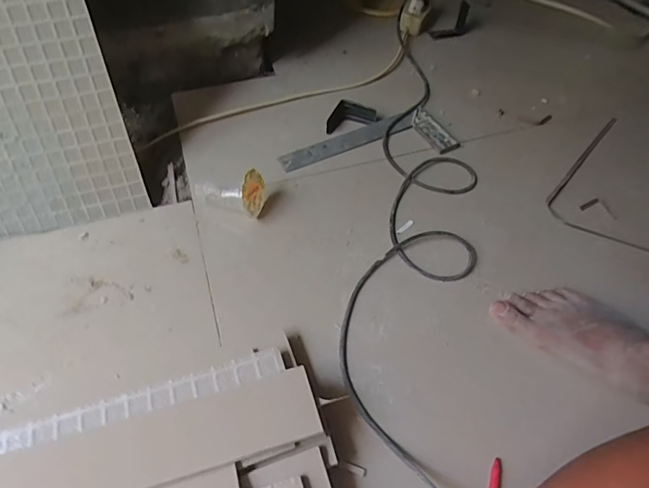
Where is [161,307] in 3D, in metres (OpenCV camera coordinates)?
(-0.227, 0.088, 0.631)

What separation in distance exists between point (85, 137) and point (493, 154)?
71.8cm

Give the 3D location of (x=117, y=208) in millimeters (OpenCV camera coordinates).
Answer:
(-344, -59, 754)

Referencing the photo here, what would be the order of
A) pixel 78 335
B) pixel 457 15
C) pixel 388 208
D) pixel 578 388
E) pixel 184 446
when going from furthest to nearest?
pixel 457 15 → pixel 388 208 → pixel 78 335 → pixel 578 388 → pixel 184 446

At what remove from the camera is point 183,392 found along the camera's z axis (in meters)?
0.511

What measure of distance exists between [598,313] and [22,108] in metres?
0.838

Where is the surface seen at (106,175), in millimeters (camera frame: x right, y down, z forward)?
(-352, -110, 731)

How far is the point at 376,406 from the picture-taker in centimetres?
54.7

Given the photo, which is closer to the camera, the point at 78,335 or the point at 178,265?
the point at 78,335

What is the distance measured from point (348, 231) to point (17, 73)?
1.713ft

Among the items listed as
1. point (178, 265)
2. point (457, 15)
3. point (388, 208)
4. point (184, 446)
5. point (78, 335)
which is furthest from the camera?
point (457, 15)

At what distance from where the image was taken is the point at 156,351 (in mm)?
592

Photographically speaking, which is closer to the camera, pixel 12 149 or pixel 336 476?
pixel 336 476

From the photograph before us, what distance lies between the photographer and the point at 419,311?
2.053 ft

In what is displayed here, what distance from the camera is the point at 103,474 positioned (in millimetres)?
458

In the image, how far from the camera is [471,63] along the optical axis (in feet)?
3.406

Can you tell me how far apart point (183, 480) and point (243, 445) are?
0.065m

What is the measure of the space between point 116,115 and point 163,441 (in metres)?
0.479

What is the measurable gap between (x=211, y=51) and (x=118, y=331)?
0.555 m

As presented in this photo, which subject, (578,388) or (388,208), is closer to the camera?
(578,388)

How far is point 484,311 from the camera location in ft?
2.054

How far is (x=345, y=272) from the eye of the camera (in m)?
0.664

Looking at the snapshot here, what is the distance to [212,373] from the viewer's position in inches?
20.74
